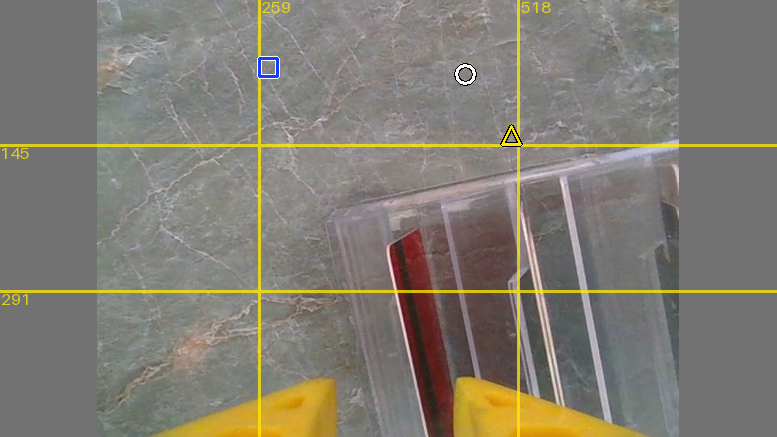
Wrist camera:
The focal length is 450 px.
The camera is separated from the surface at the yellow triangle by sixteen centimetres.
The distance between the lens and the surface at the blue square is sixteen centimetres.
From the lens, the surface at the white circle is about sixteen centimetres away.
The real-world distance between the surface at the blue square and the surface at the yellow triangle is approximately nine centimetres.
